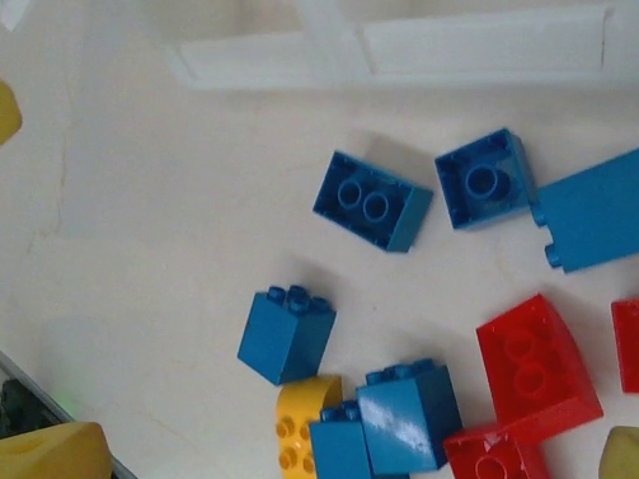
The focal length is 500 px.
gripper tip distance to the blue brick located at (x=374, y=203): 15.0 cm
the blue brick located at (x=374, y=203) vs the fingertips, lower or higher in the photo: higher
